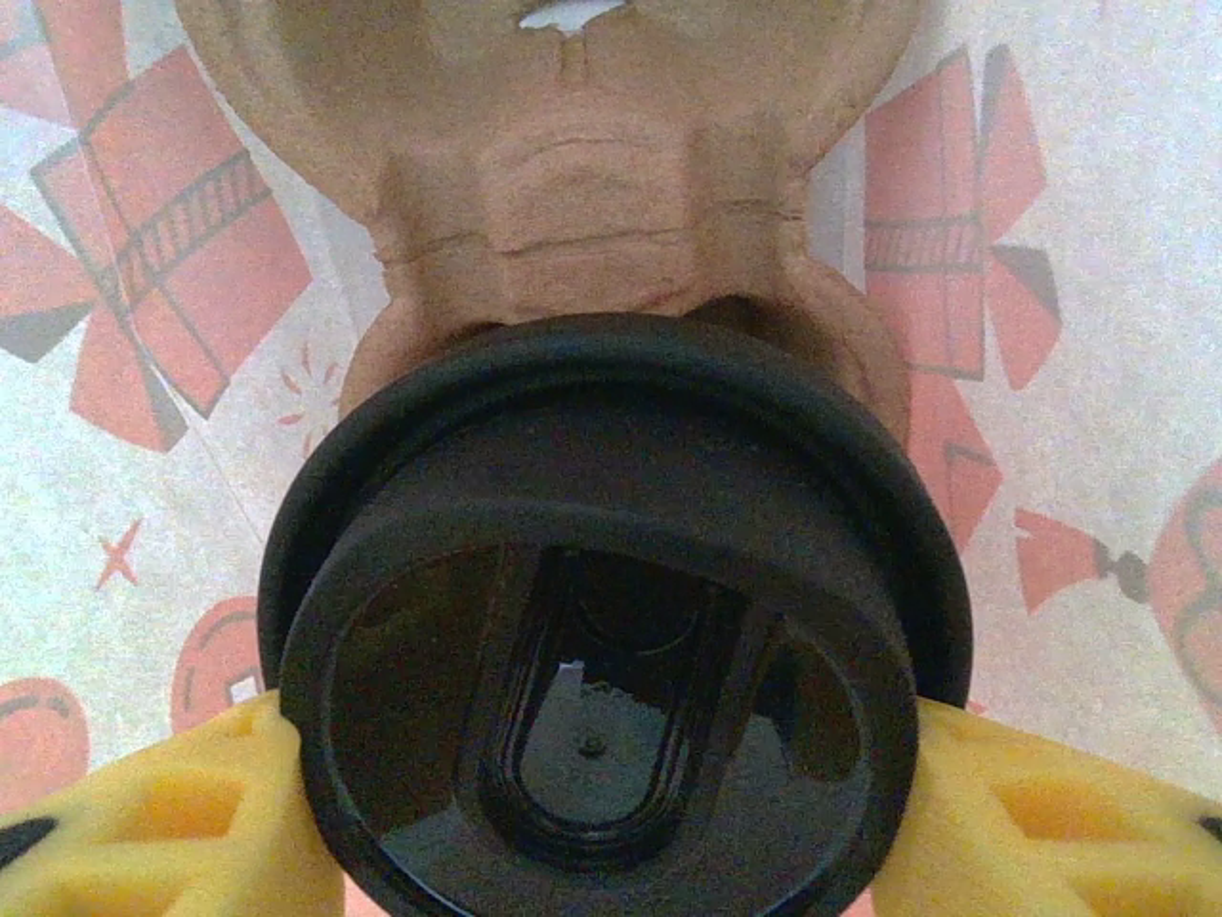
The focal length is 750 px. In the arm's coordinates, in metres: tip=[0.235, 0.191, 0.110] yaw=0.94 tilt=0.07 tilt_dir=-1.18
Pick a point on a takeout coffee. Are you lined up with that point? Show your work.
Takeout coffee: pixel (611, 574)
Spot straight below the gripper: (621, 733)
Gap right in the picture ≈ 0.000 m
Gap up in the picture ≈ 0.029 m
Picture right, in the arm's axes = (cos(yaw), sin(yaw)) = (cos(0.94), sin(0.94)) = (0.590, 0.808)
Picture up, in the arm's axes = (-sin(yaw), cos(yaw)) = (-0.808, 0.590)
Move = gap right · picture right + gap up · picture up = 0.000 · (0.590, 0.808) + 0.029 · (-0.808, 0.590) = (-0.023, 0.017) m
New position = tip + move = (0.235, 0.191) + (-0.023, 0.017) = (0.212, 0.208) m
Length of the move = √((-0.023)² + 0.017²) = 0.029 m
Lined up (within 0.02 m)? 0.029 ≥ 0.02, so no
